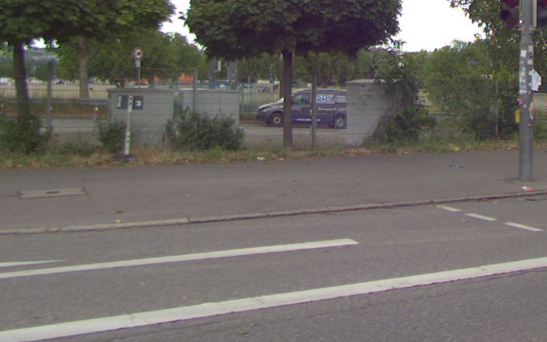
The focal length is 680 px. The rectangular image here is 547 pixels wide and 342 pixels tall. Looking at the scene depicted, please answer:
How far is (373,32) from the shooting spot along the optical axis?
1330cm

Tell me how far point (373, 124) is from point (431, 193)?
5.80 meters

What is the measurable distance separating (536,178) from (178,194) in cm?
554

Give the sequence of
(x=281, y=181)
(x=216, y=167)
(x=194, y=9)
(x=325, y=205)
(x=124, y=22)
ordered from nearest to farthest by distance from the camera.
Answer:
(x=325, y=205), (x=281, y=181), (x=216, y=167), (x=124, y=22), (x=194, y=9)

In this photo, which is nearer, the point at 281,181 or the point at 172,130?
the point at 281,181

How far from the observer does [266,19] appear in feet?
40.6

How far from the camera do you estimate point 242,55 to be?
14.6 metres

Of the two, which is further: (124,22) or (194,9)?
(194,9)

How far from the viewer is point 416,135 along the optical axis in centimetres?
1490

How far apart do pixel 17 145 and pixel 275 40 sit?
15.1ft

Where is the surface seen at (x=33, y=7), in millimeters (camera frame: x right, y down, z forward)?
(-3466, -2308, 10399)

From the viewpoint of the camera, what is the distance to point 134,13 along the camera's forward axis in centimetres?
1152

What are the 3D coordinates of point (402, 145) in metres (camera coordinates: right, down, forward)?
(2.63, -0.49, 13.75)

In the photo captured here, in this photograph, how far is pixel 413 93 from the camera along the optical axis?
49.3 feet

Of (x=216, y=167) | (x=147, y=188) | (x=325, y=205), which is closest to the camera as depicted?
(x=325, y=205)

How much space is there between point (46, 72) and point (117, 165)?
7.57 feet

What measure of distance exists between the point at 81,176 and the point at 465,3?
9.71m

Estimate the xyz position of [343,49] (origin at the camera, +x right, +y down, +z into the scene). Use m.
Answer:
(1.43, -2.39, 13.79)

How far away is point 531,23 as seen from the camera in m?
10.3

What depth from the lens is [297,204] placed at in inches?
331

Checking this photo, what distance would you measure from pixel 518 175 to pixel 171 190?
544cm

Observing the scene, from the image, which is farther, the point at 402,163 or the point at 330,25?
the point at 330,25

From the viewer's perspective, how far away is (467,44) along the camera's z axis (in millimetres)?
40114
